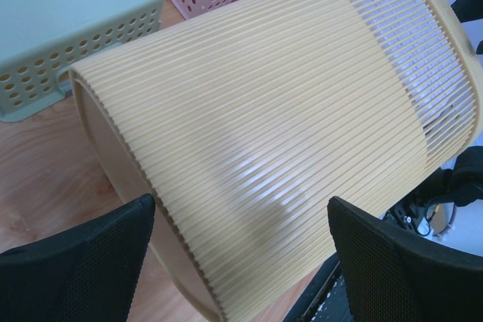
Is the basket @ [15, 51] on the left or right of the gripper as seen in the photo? Left
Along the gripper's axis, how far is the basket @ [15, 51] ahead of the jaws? Approximately 131 millimeters
